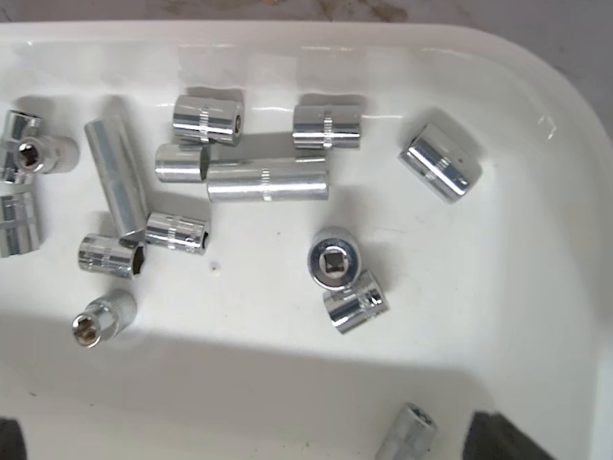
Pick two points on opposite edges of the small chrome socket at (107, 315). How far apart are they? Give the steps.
Actual size ≈ 2.8 cm
Edge pixels: (73, 333), (135, 302)
Size in the image = √((135 − 73)² + (333 − 302)²) = 69 px
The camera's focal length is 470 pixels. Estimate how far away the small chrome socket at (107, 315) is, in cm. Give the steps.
Distance from the camera = focal length × actual size ÷ size in the image = 470 × 2.8 ÷ 69 = 19.1 cm
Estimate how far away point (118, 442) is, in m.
0.205
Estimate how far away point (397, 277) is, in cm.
18.9
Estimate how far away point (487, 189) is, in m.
0.177
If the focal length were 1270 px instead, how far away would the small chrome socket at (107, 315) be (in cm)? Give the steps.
Distance from the camera = focal length × actual size ÷ size in the image = 1270 × 2.8 ÷ 69 = 51.5 cm
